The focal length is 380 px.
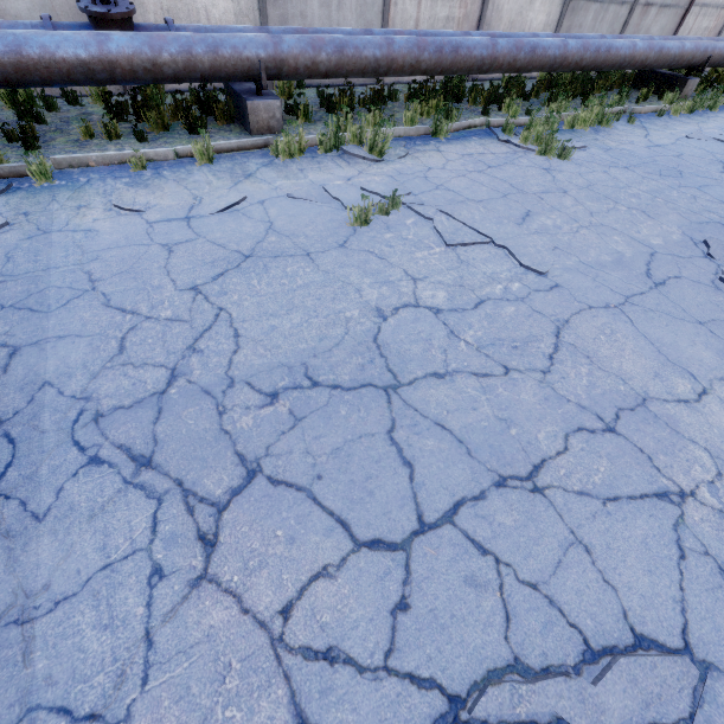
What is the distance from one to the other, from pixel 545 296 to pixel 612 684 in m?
2.98

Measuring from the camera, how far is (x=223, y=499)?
85.1 inches

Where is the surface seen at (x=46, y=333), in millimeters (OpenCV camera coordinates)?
(-2448, -224, 2958)

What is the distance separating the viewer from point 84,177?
4.90m

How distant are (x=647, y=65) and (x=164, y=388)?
1342cm

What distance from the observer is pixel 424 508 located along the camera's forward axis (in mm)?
2194

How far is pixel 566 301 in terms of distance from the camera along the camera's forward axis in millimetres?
3680

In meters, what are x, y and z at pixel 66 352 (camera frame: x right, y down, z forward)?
(-2.20, -0.07, 2.84)

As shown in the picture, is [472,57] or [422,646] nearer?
[422,646]

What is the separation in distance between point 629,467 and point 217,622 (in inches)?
101

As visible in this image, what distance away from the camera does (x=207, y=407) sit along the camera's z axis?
2.58 meters

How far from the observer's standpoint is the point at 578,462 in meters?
2.46

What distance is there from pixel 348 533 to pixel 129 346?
2179mm

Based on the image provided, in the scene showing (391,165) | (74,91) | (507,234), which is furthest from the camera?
(74,91)

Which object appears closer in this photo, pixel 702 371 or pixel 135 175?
pixel 702 371

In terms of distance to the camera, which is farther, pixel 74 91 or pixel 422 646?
pixel 74 91

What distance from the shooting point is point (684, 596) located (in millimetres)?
1963

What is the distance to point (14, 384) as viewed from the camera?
2613 mm

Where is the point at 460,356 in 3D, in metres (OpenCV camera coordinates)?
(0.80, -0.05, 3.07)

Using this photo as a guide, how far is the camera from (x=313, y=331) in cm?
317

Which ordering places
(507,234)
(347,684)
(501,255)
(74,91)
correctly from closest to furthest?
(347,684) → (501,255) → (507,234) → (74,91)

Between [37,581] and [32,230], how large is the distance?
3.72 m

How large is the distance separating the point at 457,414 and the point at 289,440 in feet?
3.84
